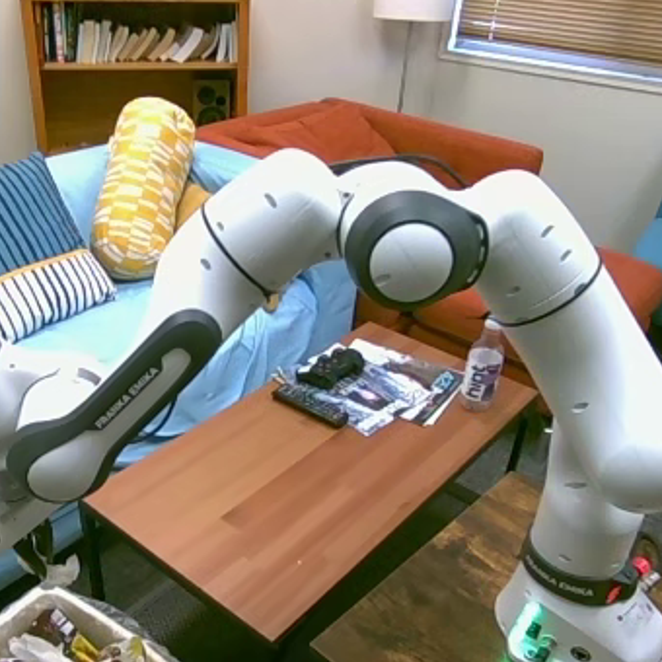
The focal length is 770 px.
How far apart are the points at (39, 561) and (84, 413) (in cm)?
33.4
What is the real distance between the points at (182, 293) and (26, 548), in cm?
42.4
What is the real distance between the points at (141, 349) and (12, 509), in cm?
31.0
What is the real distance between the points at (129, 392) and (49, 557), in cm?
37.0
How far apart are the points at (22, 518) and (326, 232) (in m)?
0.495
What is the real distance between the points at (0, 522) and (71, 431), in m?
0.231
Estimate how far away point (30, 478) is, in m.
0.753
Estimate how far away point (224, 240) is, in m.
0.711
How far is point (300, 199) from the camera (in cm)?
69.3
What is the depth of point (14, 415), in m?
0.825
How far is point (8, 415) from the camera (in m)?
0.819
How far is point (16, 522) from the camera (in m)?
0.920
